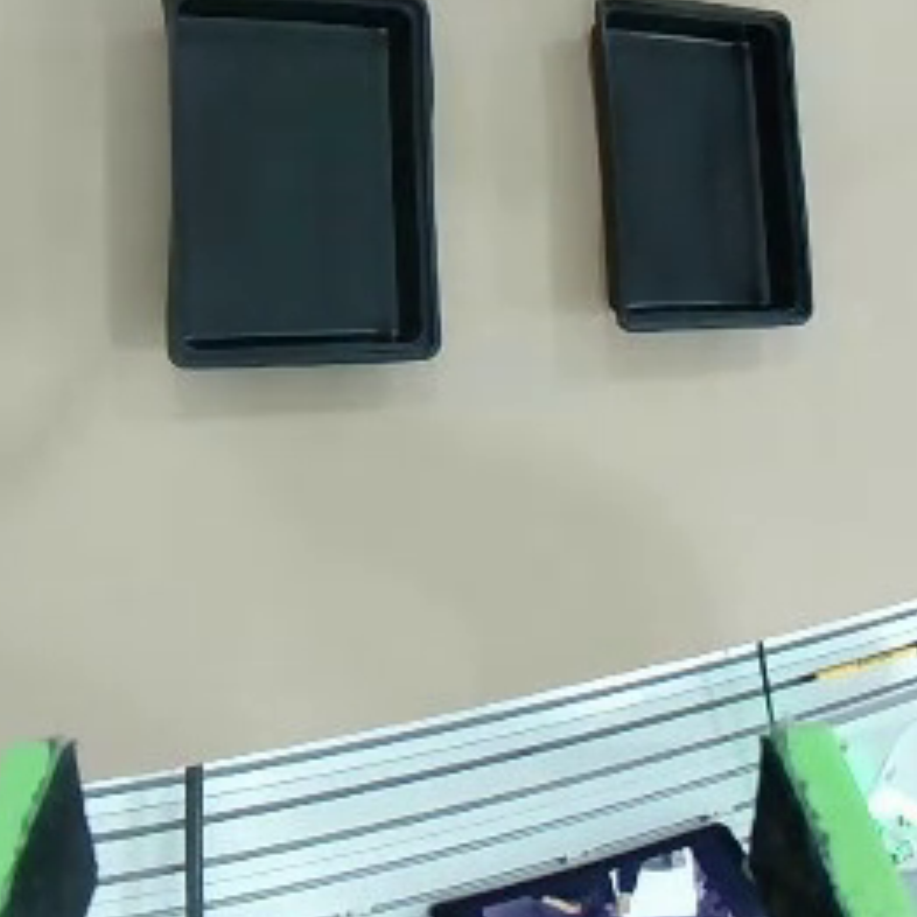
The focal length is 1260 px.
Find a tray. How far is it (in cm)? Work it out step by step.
Pixel: (299, 78)
Opposite edges: (174, 172), (430, 169)
Size in pixels = √((430 - 174)² + (172 - 169)²) = 256 px
True size ≈ 12.9 cm
Distance = focal length · true size / size in pixels = 1260 · 12.9 / 256 = 63.5 cm
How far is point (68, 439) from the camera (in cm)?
59.2
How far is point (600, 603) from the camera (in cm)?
70.7
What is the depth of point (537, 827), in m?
0.846
